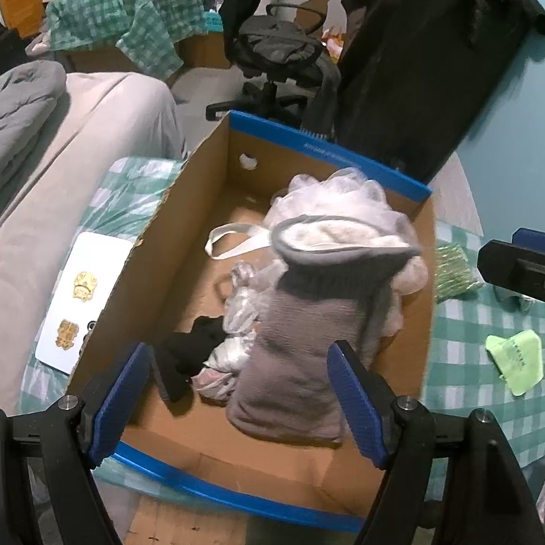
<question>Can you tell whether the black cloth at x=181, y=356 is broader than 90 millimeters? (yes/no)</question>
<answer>No</answer>
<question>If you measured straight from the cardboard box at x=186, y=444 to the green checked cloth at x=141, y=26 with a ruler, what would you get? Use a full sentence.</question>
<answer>The estimated distance from the green checked cloth at x=141, y=26 to the cardboard box at x=186, y=444 is 1510 millimeters.</answer>
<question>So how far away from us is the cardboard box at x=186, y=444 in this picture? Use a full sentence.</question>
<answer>In this image, the depth of the cardboard box at x=186, y=444 is roughly 238 millimeters.</answer>
